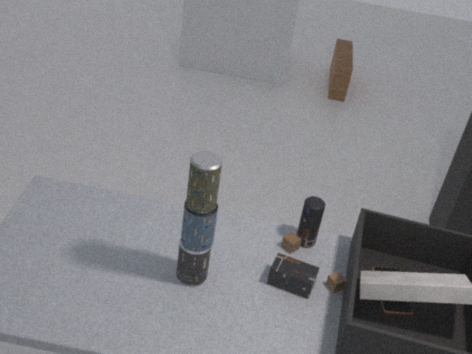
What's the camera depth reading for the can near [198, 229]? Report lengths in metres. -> Around 1.38 metres
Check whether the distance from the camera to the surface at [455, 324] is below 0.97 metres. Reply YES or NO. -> NO
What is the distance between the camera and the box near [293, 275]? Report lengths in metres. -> Around 1.49 metres
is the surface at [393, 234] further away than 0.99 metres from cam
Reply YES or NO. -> YES
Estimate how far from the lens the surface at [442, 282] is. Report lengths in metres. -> Around 1.42 metres
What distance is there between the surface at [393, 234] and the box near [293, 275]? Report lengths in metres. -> Around 0.31 metres
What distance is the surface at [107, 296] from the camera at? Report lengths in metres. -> Around 1.43 metres
